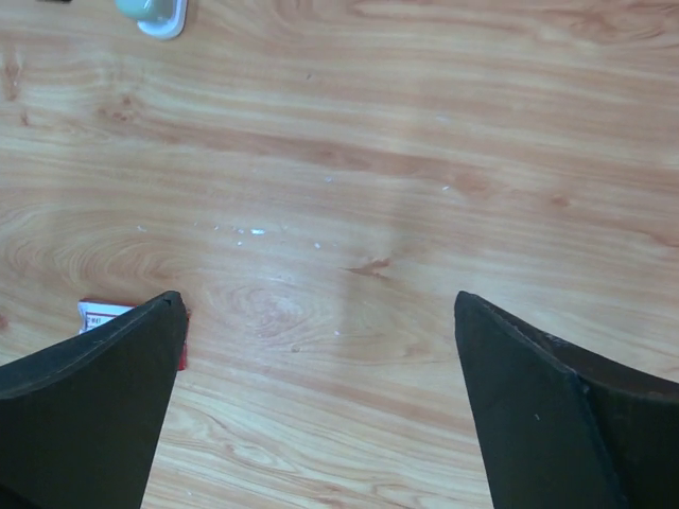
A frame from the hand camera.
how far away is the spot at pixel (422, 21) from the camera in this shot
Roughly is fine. Around 11in.
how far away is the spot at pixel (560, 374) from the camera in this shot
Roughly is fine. Around 3in.
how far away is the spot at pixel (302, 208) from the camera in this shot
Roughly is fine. Around 11in.
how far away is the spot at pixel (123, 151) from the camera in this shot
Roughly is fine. Around 12in.
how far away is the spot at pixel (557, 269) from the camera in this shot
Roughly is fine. Around 10in.
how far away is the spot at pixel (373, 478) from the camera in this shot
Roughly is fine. Around 11in.
